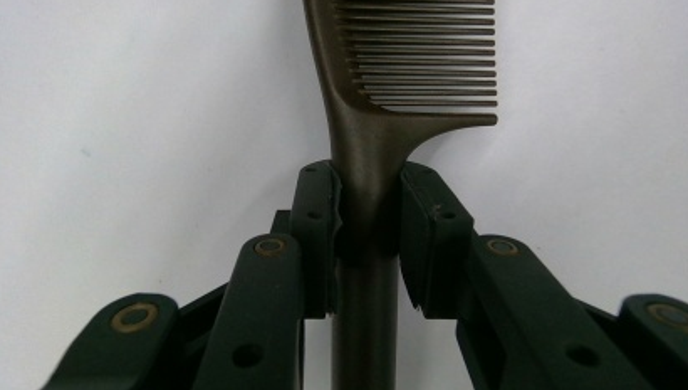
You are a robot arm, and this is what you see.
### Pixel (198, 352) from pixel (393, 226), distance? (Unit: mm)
Around 51 mm

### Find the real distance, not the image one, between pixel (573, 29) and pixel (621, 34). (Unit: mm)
Around 14 mm

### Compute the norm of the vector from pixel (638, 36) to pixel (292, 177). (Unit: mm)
Around 111 mm

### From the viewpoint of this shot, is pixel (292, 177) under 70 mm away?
Nope

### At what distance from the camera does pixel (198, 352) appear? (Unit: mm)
Around 62 mm

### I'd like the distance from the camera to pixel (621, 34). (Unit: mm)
Around 106 mm

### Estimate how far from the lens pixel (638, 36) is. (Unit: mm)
Around 106 mm

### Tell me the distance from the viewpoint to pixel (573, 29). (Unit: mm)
Around 107 mm

